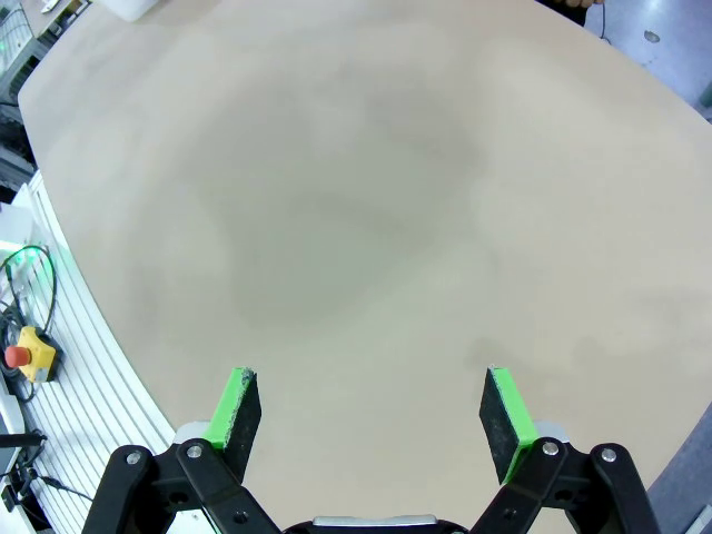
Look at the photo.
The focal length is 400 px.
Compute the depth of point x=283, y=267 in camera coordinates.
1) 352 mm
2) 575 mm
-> 1
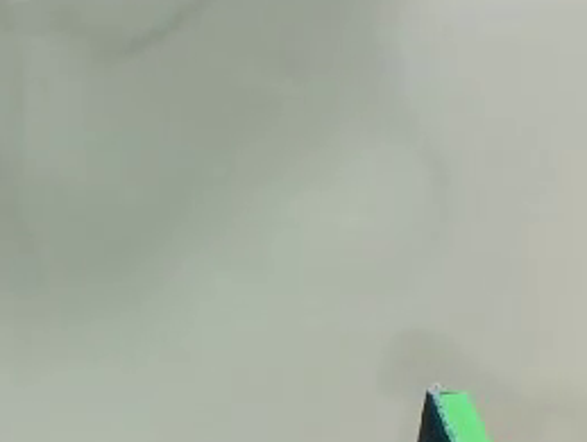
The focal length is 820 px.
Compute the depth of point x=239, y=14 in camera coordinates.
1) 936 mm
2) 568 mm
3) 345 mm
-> 3
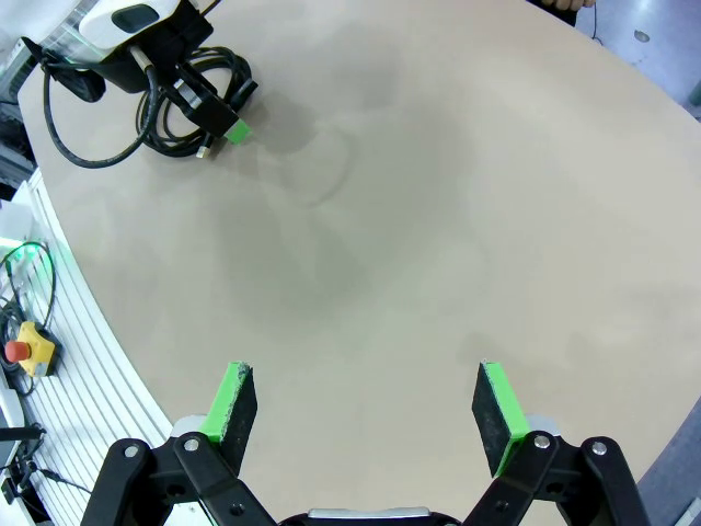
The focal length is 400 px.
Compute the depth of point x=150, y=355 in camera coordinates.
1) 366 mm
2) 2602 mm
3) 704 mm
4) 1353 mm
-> 1
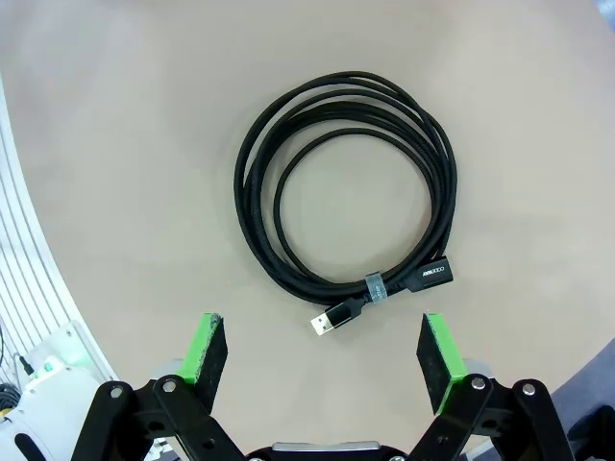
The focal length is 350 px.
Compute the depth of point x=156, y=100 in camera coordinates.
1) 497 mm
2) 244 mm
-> 2
